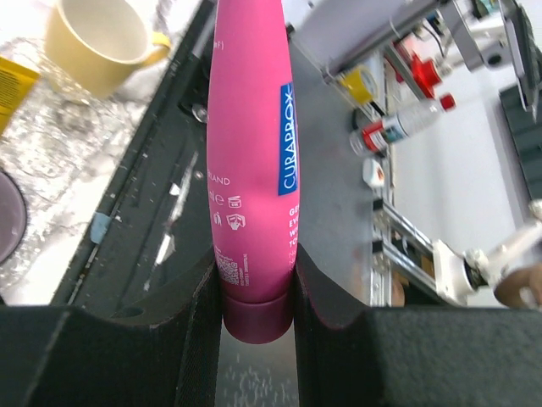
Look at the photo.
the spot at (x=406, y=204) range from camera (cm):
246.6
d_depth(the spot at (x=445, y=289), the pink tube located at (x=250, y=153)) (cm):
73.6
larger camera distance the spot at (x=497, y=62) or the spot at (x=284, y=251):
spot at (x=497, y=62)
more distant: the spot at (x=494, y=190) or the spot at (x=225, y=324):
spot at (x=494, y=190)
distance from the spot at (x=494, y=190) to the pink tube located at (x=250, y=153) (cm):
240.9
